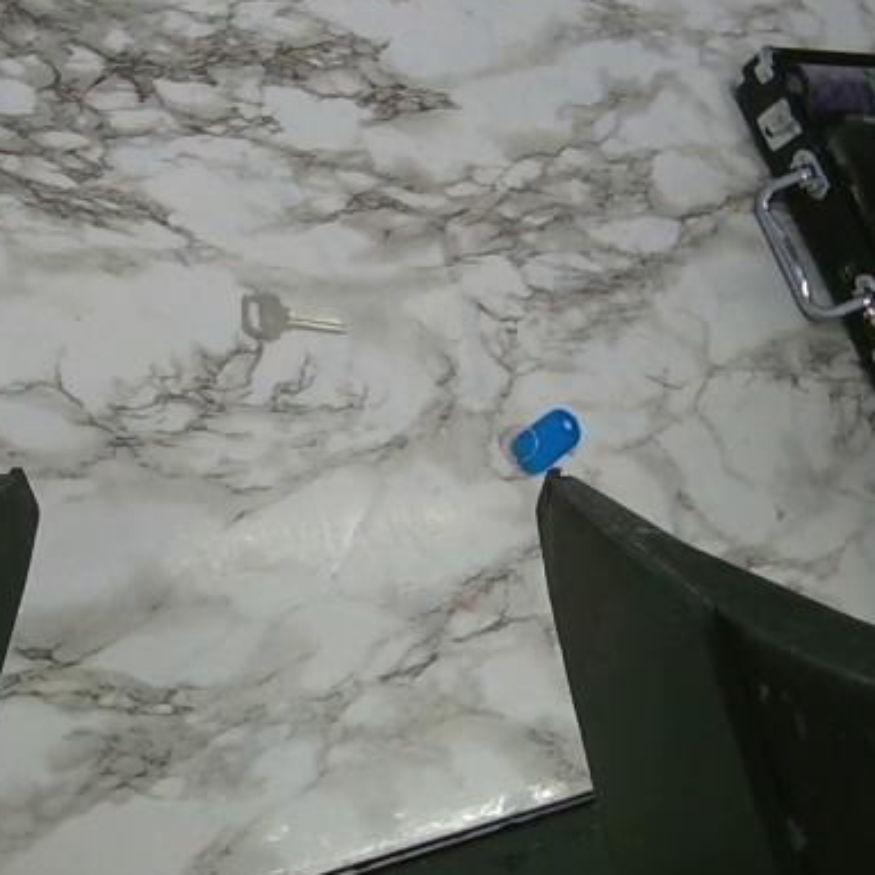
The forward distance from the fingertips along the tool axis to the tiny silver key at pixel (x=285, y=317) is 22 centimeters.
